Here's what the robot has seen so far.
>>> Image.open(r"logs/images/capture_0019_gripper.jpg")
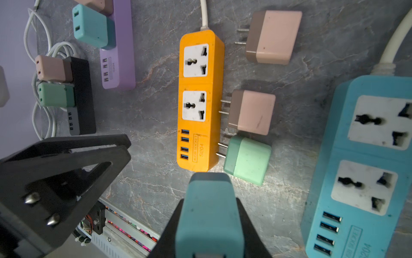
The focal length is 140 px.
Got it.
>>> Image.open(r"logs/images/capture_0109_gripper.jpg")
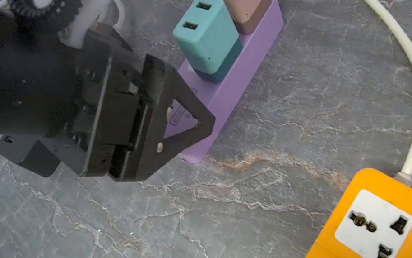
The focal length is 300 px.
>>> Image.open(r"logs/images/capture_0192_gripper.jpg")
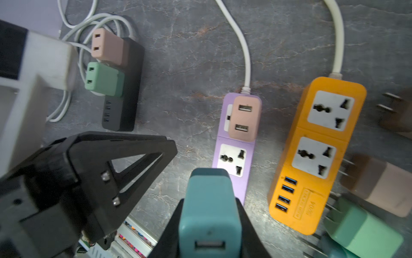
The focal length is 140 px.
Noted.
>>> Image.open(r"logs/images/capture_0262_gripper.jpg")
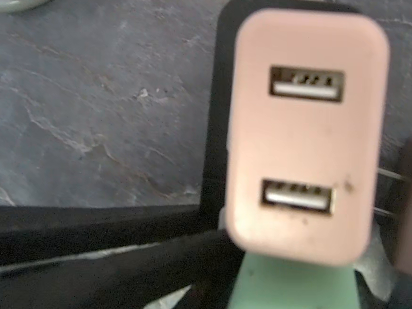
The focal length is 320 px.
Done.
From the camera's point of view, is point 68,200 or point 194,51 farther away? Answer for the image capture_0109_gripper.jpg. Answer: point 68,200
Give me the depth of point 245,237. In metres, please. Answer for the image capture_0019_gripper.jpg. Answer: about 0.06 meters
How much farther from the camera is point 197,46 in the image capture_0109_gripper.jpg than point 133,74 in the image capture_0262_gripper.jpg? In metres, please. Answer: 0.08 meters
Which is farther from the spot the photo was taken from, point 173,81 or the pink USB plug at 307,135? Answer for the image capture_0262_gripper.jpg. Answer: point 173,81
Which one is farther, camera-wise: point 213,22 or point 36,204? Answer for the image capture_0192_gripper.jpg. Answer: point 213,22
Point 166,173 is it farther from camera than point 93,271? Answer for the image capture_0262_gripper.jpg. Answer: yes
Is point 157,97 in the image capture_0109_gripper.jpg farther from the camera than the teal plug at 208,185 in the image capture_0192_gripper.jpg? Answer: yes
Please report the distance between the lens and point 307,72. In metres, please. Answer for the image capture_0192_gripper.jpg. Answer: about 0.19 meters
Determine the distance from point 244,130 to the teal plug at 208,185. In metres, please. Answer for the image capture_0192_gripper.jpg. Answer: about 0.08 meters
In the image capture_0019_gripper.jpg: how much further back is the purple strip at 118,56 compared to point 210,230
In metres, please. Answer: about 0.18 meters
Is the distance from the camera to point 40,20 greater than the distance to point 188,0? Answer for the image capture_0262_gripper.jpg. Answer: yes
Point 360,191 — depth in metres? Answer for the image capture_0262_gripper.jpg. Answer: about 0.05 meters
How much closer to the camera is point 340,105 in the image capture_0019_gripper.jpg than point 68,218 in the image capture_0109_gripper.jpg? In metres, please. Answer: 0.18 meters
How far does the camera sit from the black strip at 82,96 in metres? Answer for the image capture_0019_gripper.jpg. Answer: about 0.32 meters
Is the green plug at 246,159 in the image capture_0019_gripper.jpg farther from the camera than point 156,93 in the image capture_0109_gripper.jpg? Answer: no
